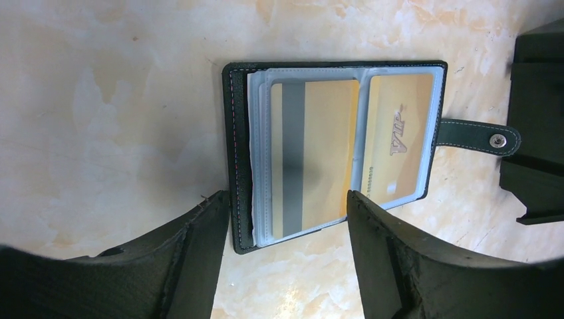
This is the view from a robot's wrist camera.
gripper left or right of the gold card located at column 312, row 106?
Left
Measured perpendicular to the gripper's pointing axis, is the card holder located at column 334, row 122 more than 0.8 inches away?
Yes
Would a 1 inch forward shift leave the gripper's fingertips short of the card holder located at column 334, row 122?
Yes
